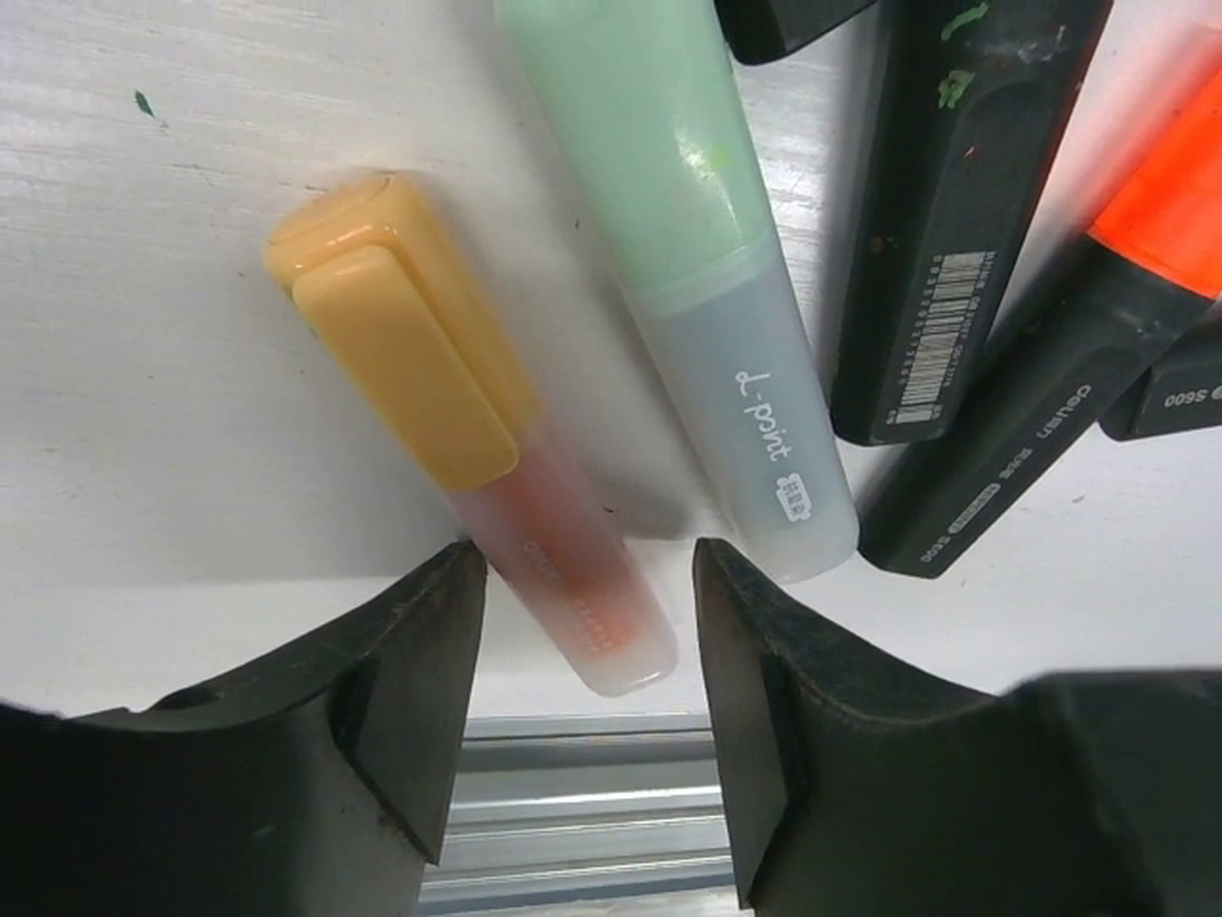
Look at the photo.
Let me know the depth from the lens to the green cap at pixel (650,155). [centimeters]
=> The distance between the lens and the green cap at pixel (650,155) is 9.0 cm.
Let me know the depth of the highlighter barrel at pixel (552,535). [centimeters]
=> The distance between the lens and the highlighter barrel at pixel (552,535) is 12.9 cm.
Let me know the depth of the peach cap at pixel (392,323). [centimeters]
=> The distance between the lens and the peach cap at pixel (392,323) is 9.6 cm.
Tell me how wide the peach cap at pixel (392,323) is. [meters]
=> In reality, the peach cap at pixel (392,323) is 0.021 m wide.
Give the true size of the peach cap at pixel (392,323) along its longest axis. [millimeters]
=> Along its longest axis, the peach cap at pixel (392,323) measures 45 mm.
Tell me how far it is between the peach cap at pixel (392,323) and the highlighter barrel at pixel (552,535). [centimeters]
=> The distance separating the peach cap at pixel (392,323) and the highlighter barrel at pixel (552,535) is roughly 4.8 cm.
